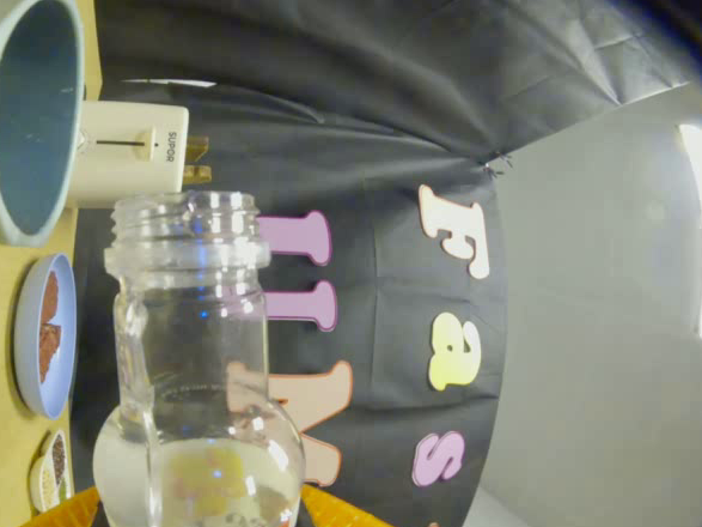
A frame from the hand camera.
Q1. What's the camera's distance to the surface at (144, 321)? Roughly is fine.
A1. Around 8 cm.

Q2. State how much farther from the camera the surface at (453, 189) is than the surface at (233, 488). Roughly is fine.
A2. 132 cm, approximately.

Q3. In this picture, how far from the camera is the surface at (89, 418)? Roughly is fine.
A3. 59 cm.

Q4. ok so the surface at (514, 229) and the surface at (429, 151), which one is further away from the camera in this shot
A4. It would be the surface at (514, 229).

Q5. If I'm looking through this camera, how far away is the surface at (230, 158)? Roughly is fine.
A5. That's 90 cm.

